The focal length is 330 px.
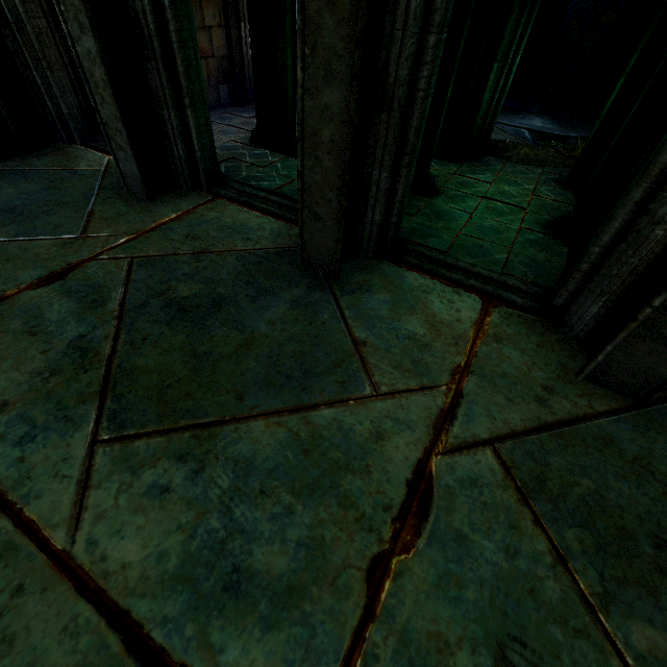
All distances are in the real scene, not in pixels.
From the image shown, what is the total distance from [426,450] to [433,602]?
93cm

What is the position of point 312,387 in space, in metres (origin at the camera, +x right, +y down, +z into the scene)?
(-0.19, 0.47, 2.90)

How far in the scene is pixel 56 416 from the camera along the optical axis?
255cm

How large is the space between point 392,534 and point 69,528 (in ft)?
6.59

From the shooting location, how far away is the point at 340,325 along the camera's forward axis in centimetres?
345

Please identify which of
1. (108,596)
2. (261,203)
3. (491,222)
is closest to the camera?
(108,596)

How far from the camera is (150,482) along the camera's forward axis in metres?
2.27

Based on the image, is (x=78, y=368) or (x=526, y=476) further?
(x=78, y=368)

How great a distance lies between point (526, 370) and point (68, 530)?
3768mm

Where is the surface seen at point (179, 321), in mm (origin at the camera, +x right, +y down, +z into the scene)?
(-1533, -120, 3326)

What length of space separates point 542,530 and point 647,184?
2.82m

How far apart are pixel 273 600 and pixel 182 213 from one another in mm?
4742

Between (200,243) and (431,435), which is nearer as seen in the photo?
(431,435)

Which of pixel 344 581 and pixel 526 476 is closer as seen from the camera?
pixel 344 581

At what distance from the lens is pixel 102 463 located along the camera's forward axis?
2332 mm

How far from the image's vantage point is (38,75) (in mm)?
5531

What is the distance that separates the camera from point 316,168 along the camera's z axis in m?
3.27

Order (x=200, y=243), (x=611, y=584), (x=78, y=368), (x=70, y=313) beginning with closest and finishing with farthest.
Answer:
1. (x=611, y=584)
2. (x=78, y=368)
3. (x=70, y=313)
4. (x=200, y=243)

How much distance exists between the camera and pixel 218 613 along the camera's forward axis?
6.00 ft

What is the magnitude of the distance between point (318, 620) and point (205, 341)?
2309mm

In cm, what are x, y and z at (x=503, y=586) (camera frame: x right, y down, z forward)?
(102, 152, 201)

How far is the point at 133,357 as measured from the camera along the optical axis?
2.98 metres

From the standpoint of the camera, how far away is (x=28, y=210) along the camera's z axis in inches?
180
